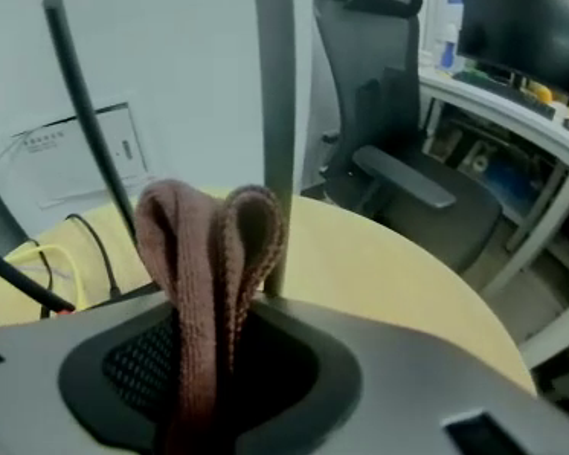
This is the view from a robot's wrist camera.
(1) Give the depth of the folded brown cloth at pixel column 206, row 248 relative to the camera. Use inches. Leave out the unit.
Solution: 3.1
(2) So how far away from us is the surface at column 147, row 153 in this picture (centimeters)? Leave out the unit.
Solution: 44.5
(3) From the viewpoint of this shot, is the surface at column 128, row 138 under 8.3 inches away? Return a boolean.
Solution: false
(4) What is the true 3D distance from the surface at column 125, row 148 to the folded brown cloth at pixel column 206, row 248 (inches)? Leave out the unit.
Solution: 18.5
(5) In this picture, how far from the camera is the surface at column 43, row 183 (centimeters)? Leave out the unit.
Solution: 33.3
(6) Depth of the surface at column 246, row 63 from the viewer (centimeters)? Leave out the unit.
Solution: 44.3
